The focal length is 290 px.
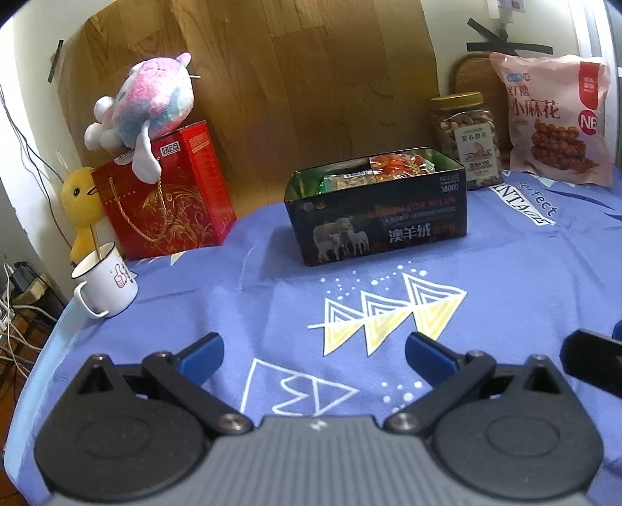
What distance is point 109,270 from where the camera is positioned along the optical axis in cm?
33.0

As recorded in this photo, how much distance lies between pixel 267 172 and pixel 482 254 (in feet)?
1.289

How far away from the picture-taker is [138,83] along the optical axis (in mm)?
288

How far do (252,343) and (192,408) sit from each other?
7.81 inches

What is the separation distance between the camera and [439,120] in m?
0.385

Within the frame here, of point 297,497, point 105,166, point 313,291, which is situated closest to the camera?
point 297,497

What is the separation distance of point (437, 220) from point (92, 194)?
0.548 m

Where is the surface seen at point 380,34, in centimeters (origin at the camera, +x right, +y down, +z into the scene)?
(10.0, -37.9, 35.0)

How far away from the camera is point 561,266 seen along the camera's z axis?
0.728 ft

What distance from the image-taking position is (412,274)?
11.01 inches

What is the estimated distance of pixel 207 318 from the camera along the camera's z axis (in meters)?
0.293

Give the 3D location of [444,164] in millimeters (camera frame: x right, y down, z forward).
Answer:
(158, -129, 322)

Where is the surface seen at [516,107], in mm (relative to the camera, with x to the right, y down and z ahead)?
(341, -276, 355)

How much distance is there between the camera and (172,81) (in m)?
0.316

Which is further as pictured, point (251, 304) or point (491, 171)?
point (491, 171)

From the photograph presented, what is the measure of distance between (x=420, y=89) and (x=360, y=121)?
0.408 ft

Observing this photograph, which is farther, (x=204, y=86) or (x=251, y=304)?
(x=204, y=86)

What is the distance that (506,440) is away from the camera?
1.75 inches

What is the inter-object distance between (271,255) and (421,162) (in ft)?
0.764

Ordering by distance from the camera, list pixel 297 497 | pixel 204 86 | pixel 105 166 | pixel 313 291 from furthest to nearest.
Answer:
1. pixel 204 86
2. pixel 105 166
3. pixel 313 291
4. pixel 297 497

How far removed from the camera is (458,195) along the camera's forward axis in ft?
0.935

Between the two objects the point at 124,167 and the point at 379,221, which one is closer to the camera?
the point at 379,221

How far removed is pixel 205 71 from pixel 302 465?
543mm
